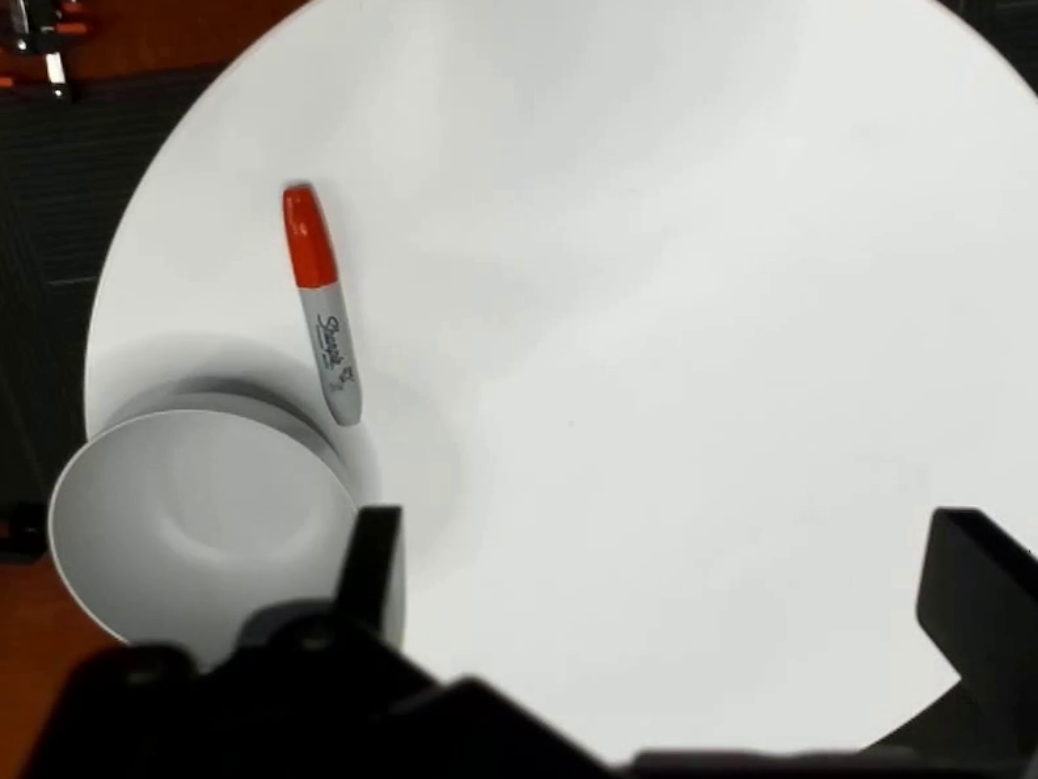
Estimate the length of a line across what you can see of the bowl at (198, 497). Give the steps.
Physical size ≈ 14.0 cm
Edges: (137, 416), (254, 612)
Size in pixels = √((254 − 137)² + (612 − 416)²) = 228 px
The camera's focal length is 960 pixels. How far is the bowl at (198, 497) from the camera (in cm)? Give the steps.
Depth = focal length × physical size / size in pixels = 960 × 14.0 / 228 = 58.9 cm
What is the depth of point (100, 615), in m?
0.552
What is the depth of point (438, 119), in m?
0.484
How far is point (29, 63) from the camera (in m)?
1.166
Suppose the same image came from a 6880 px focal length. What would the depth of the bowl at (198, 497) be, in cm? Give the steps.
Depth = focal length × physical size / size in pixels = 6880 × 14.0 / 228 = 422.5 cm
